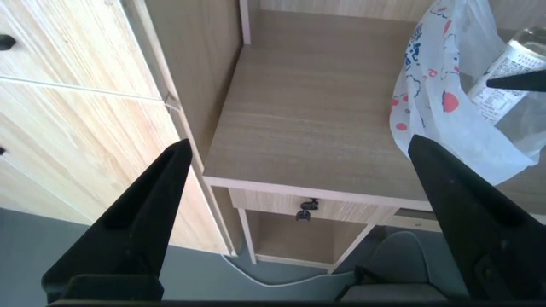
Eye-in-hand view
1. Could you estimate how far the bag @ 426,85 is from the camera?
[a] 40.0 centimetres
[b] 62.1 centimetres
a
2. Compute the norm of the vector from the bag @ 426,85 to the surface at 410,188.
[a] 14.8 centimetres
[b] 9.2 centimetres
a
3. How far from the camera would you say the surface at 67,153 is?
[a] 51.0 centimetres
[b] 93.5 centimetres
a
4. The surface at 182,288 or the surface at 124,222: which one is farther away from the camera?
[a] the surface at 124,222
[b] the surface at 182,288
b
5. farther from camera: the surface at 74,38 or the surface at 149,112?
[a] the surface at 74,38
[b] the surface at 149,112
b
